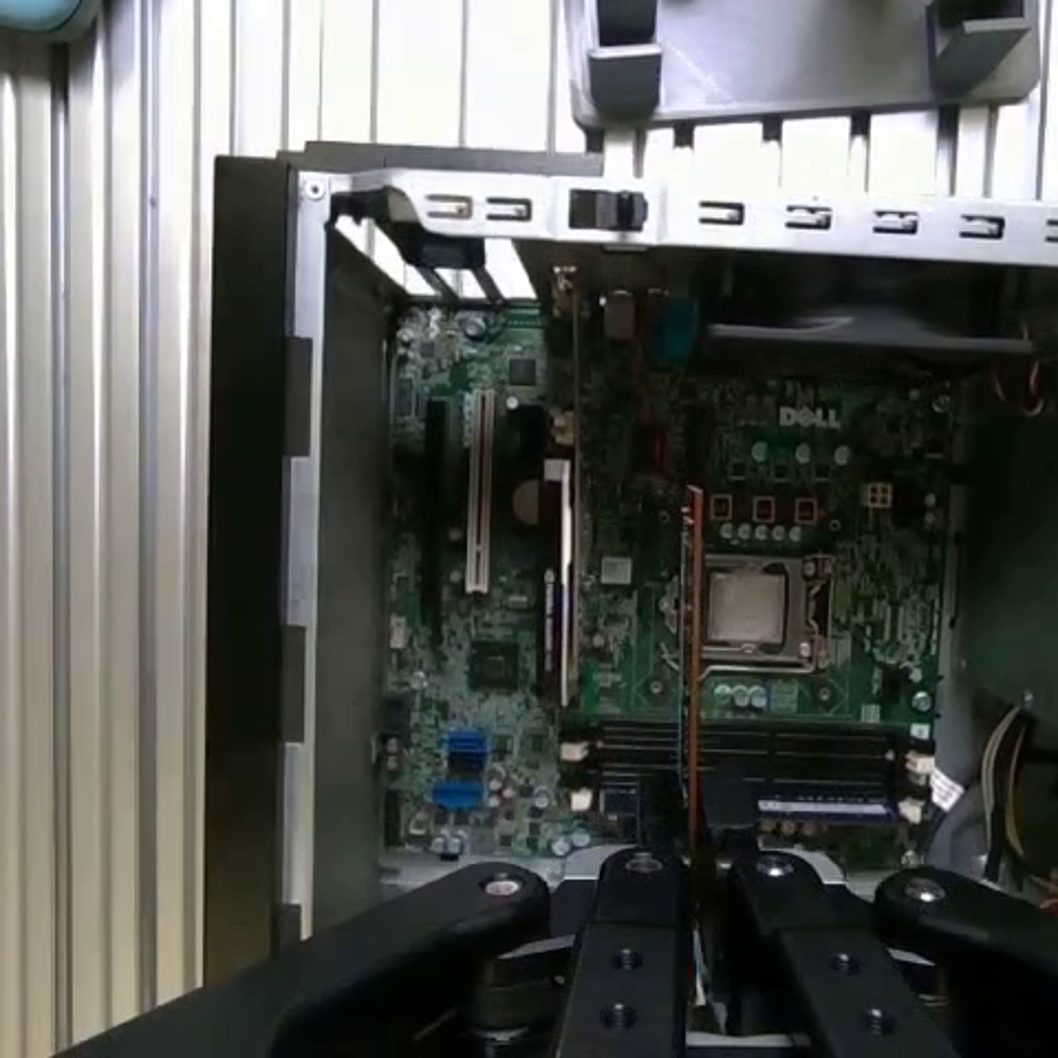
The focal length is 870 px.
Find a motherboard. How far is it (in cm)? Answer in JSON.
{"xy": [556, 441], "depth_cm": 32.8}
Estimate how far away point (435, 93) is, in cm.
38.3
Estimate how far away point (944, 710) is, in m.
0.40
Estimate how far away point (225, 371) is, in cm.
22.3
